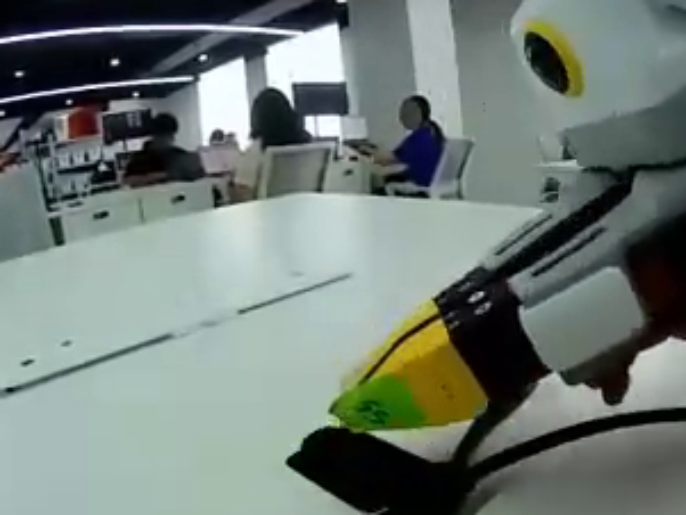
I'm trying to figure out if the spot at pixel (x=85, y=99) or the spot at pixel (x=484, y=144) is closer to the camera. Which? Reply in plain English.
The spot at pixel (x=484, y=144) sits closer.
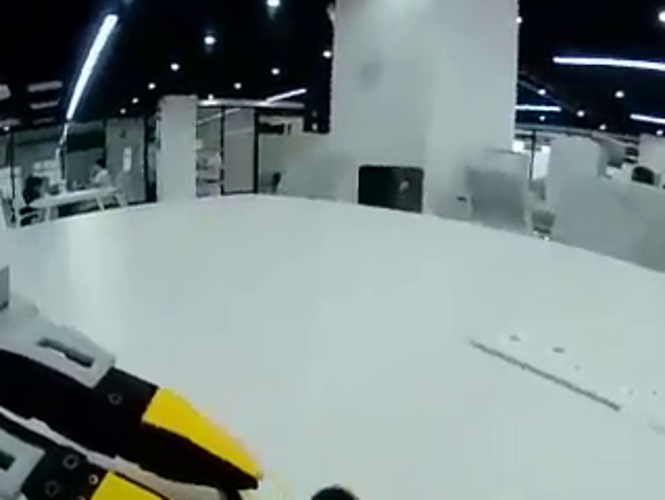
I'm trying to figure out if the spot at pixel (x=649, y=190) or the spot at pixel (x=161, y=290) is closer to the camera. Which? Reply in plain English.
The spot at pixel (x=161, y=290) sits closer.
